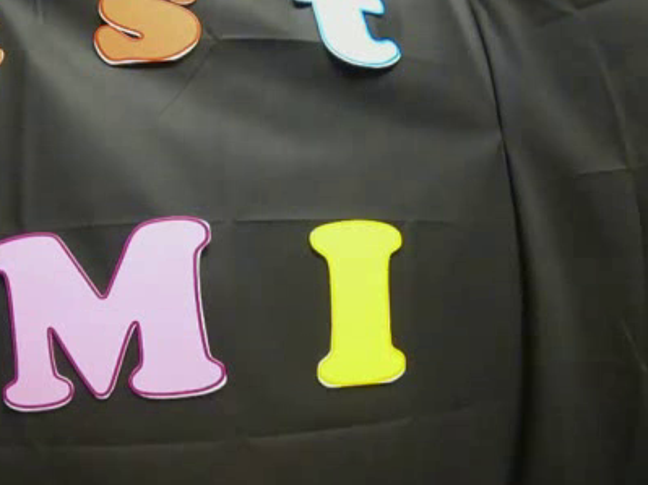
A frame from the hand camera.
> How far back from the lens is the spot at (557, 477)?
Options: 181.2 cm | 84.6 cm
84.6 cm
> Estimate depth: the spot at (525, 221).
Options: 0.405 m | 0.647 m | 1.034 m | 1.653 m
1.034 m
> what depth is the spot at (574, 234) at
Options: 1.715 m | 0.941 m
0.941 m
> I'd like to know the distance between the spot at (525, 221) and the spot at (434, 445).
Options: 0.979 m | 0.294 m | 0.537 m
0.537 m
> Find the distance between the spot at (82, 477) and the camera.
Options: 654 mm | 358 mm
654 mm
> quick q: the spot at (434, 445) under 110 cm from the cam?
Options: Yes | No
Yes
